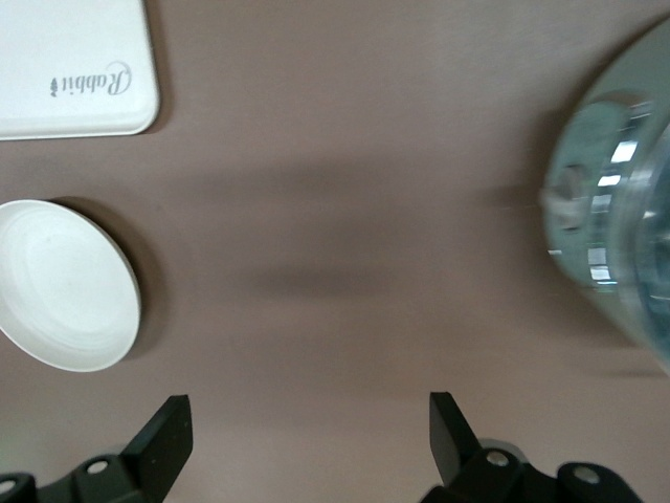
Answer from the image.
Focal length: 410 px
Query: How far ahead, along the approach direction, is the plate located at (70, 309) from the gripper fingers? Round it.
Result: Approximately 12 inches.
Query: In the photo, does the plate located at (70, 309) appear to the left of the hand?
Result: Yes
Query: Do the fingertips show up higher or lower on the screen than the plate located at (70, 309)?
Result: Lower.
